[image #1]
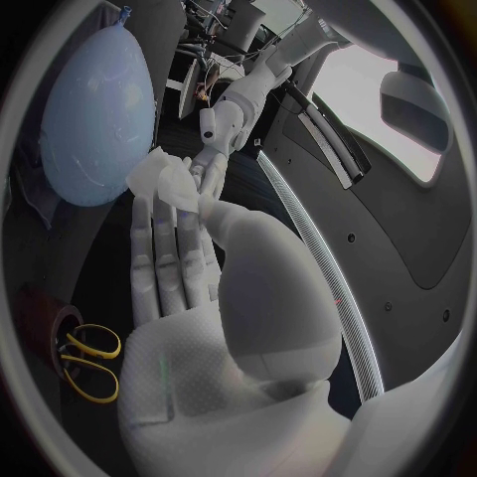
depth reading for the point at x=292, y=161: 1.84 m
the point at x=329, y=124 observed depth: 0.41 m
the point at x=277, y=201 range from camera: 1.91 m
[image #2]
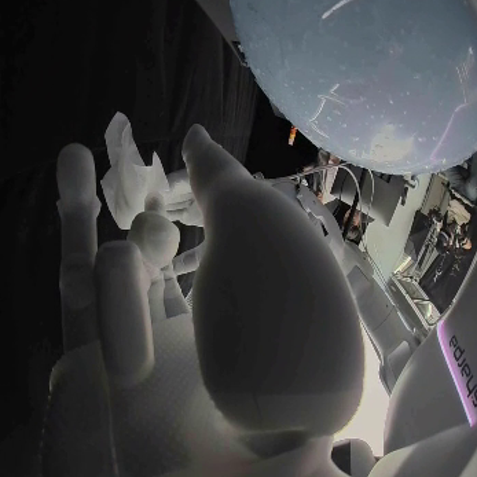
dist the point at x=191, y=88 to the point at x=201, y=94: 0.12 m
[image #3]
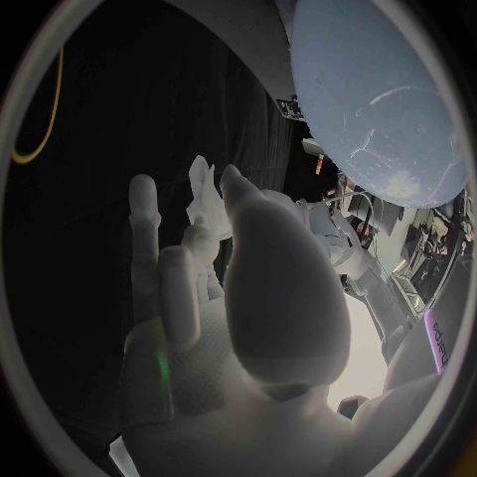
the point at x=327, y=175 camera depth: 1.93 m
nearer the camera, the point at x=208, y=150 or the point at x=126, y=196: the point at x=126, y=196
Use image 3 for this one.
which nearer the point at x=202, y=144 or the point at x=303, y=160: the point at x=202, y=144
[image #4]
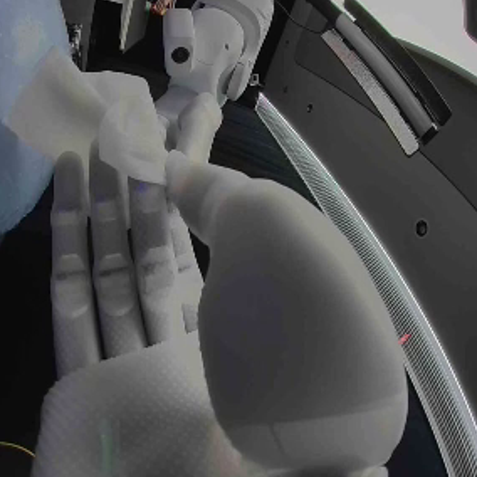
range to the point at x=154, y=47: 2.06 m
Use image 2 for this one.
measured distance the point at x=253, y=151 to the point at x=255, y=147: 0.06 m
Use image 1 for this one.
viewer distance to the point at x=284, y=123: 2.03 m
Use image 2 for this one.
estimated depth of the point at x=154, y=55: 0.50 m
